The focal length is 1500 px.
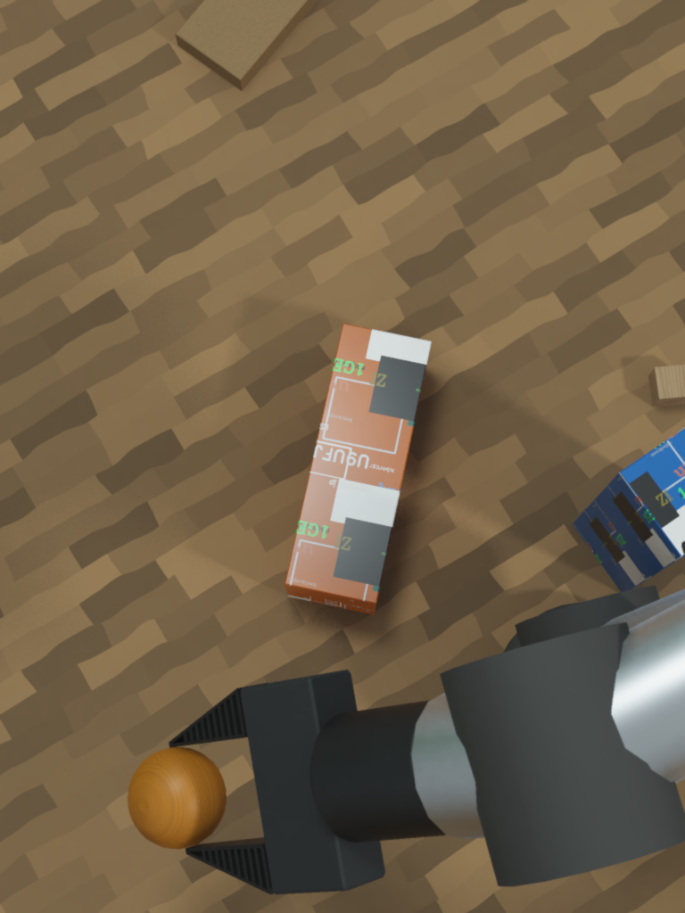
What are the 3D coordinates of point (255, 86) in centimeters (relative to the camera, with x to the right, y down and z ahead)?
(-7.4, -31.7, 128.1)

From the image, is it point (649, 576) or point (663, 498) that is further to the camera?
point (649, 576)

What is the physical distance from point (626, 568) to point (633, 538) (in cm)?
7.4

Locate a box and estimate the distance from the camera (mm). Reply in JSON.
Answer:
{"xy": [357, 469], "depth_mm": 1130}

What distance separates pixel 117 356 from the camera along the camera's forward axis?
123.1 cm

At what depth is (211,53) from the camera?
1.262m

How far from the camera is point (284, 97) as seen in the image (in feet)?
4.195

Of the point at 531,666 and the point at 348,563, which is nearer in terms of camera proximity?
the point at 531,666

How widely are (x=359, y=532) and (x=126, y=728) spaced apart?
0.798 feet

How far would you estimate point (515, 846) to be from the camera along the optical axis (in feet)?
2.449

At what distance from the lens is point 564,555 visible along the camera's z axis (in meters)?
1.196

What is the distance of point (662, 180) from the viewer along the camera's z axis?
126.3 cm

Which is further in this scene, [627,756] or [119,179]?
[119,179]

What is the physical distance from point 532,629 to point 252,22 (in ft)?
1.901

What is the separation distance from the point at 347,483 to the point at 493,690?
39.5 cm

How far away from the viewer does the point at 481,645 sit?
3.876 feet

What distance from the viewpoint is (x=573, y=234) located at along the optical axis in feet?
4.110

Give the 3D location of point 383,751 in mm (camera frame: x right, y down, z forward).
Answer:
(23, 161, 817)
